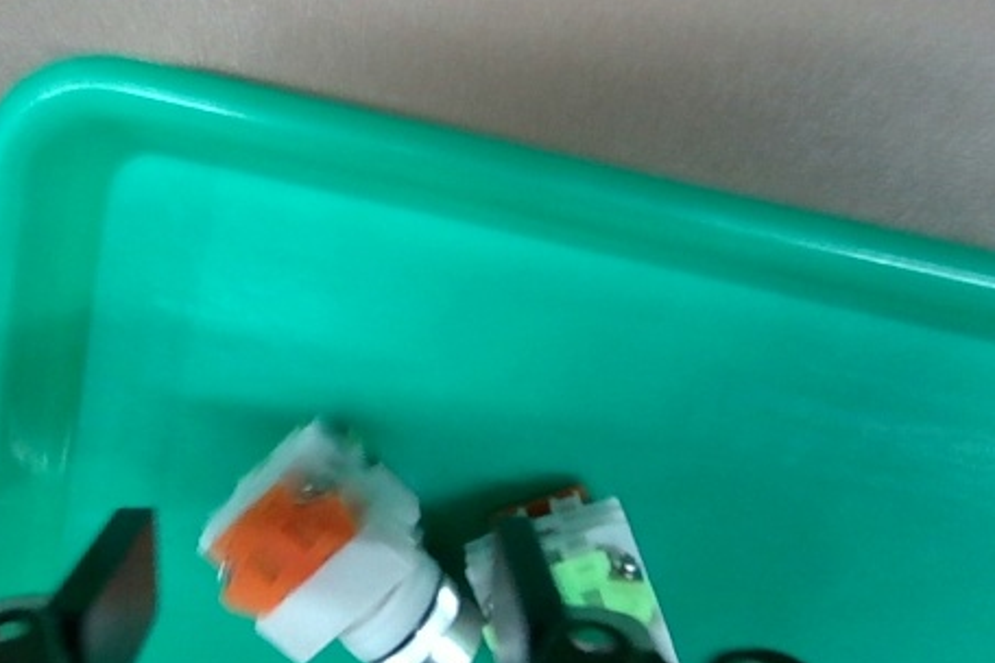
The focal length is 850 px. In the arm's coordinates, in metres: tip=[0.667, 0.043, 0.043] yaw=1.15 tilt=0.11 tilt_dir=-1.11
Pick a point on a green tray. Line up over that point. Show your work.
Green tray: at (718, 321)
Spot straight below the gripper: (332, 545)
Error right in the image ≈ 0.086 m
Error up in the image ≈ 0.042 m
Image right, in the arm's axes = (cos(yaw), sin(yaw)) = (cos(1.15), sin(1.15)) = (0.408, 0.913)
Image up, in the arm's axes = (-sin(yaw), cos(yaw)) = (-0.913, 0.408)
Move = error right × image right + error up × image up = 0.086 × (0.408, 0.913) + 0.042 × (-0.913, 0.408) = (-0.003, 0.096) m
Goal = tip + move = (0.667, 0.043) + (-0.003, 0.096) = (0.664, 0.139) m
Length of the move = √((-0.003)² + 0.096²) = 0.096 m
Already lined up (within 0.02 m)? 0.096 ≥ 0.02, so no
